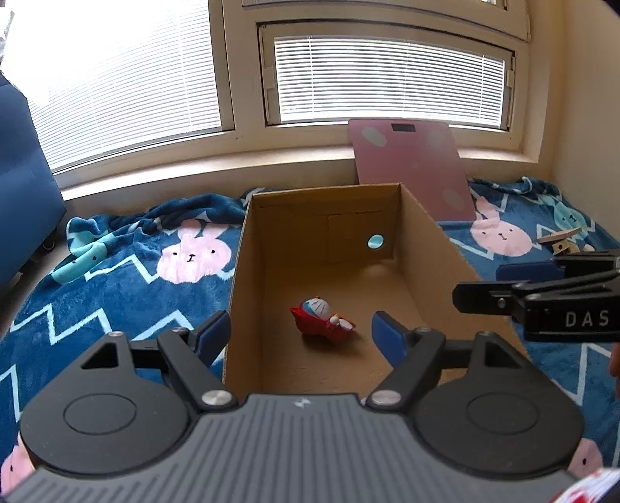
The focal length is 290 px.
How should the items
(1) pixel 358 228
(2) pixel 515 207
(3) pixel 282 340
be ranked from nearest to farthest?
(3) pixel 282 340, (1) pixel 358 228, (2) pixel 515 207

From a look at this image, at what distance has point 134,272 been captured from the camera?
1.524ft

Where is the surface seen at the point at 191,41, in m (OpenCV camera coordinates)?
(-0.254, -0.470, 0.508)

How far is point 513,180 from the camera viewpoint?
626mm

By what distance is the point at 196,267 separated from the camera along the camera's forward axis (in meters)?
0.47

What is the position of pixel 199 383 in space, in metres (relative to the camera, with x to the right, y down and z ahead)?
(-0.027, 0.036, 0.066)

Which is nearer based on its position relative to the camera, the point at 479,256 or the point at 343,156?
the point at 479,256

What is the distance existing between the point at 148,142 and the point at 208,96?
0.20m

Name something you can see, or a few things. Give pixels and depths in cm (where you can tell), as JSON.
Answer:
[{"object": "pink bathroom scale", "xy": [415, 166], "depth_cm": 56.8}, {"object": "blanket", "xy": [116, 279], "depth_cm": 45.1}, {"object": "wooden toy", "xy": [560, 238]}, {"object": "open cardboard box", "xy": [248, 248]}]

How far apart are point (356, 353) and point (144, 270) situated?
1.272 ft

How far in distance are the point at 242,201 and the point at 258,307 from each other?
31.0 cm

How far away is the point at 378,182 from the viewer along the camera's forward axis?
1.834ft

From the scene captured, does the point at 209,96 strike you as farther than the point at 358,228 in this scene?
Yes

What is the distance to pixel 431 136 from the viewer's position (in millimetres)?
588

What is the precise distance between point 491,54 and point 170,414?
0.91 meters

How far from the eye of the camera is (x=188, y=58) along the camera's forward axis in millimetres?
533

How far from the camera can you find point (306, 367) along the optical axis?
1.002 feet

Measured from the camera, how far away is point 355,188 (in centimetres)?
38.1
